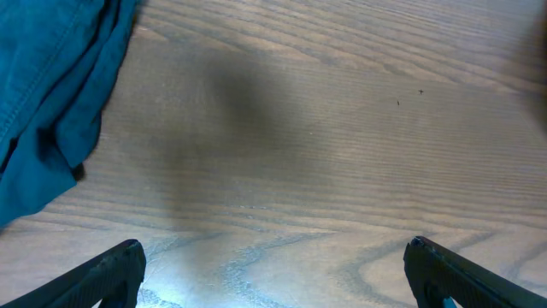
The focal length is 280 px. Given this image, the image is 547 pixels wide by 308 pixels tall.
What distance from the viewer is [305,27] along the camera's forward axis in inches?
12.37

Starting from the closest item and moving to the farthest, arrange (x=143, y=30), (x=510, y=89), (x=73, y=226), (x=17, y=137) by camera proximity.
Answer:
(x=17, y=137), (x=73, y=226), (x=143, y=30), (x=510, y=89)

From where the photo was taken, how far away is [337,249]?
26.4 cm

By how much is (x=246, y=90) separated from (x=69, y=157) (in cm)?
16.2

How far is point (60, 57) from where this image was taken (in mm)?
210

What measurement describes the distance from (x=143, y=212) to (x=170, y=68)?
137 mm

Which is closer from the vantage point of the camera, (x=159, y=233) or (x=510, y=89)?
(x=159, y=233)

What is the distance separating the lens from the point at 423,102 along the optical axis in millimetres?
328

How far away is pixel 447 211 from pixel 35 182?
37.6 centimetres

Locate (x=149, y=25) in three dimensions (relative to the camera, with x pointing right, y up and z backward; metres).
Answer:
(-0.125, 0.128, -0.272)

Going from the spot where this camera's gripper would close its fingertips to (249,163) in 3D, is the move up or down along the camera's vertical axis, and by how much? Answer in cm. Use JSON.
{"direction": "up", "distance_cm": 2.5}

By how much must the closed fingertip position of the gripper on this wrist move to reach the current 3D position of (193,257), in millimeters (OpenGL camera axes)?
(-68, -53, -139)

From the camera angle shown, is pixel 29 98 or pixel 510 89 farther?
pixel 510 89

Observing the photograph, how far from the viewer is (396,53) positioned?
336 millimetres

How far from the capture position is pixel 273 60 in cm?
29.5

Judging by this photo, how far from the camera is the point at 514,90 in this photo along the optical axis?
36.7 centimetres

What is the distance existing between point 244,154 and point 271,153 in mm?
26

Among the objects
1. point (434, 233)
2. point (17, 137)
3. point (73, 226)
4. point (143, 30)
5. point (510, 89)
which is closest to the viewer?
point (17, 137)

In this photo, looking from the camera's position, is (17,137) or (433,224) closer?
(17,137)

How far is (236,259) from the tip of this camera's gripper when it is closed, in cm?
16.1

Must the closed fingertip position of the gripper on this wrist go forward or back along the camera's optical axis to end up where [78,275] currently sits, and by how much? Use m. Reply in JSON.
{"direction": "back", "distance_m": 0.028}

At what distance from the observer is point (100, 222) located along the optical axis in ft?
0.73

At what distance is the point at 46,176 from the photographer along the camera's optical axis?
0.20 metres

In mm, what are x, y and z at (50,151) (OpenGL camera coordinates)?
(-167, 3, -204)

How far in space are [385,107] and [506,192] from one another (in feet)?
0.59

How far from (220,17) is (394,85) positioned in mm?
210

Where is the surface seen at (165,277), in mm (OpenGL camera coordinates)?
(-90, -100, -226)
